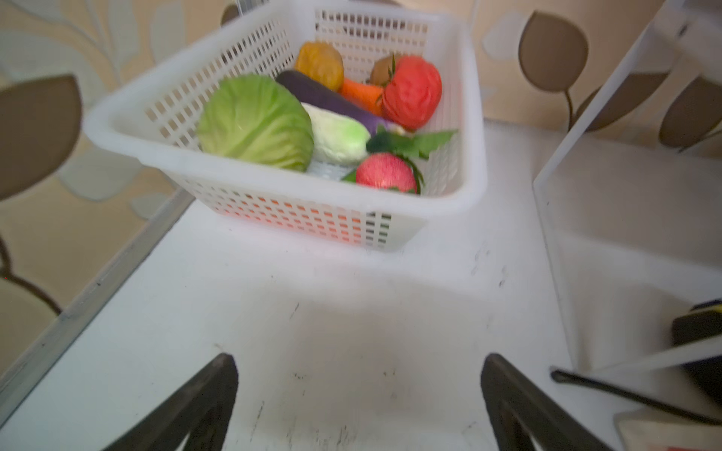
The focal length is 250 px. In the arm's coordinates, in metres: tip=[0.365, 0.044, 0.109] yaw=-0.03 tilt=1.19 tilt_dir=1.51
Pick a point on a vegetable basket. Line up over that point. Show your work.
Vegetable basket: at (475, 117)
Spot straight below the gripper: (348, 411)
Offset right in the picture ≈ 0.088 m
Offset up in the picture ≈ 0.158 m
Picture right, in the arm's axes = (cos(yaw), sin(yaw)) = (cos(-0.03), sin(-0.03)) = (1.000, -0.030)
Picture up, in the arm's axes = (-sin(yaw), cos(yaw)) = (0.030, 1.000)
Move = offset right × picture right + offset up × picture up = 0.088 × (1.000, -0.030) + 0.158 × (0.030, 1.000) = (0.093, 0.155) m
Goal = tip + move = (0.365, 0.044) + (0.093, 0.155) = (0.458, 0.199) m
Length of the move = √(0.093² + 0.155²) = 0.181 m
Already lined up (within 0.02 m)? 0.181 ≥ 0.02, so no
